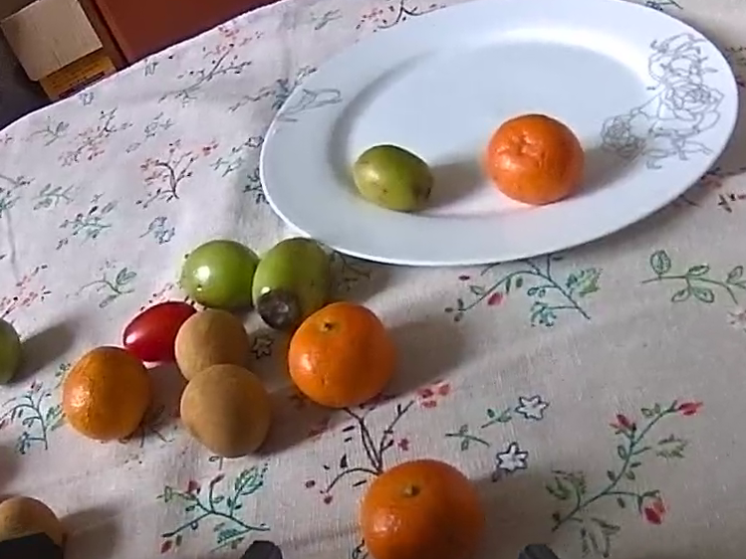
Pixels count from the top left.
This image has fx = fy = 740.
Suppose the frame were flipped horizontally; would the orange at pixel (423, 517) then be rightward of the brown fruit at pixel (224, 410)?
(1) no
(2) yes
1

Which side of the brown fruit at pixel (224, 410) needs a block so the orange at pixel (423, 517) can't slide sideways into it, right or left, from the camera's view?
(1) left
(2) right
2

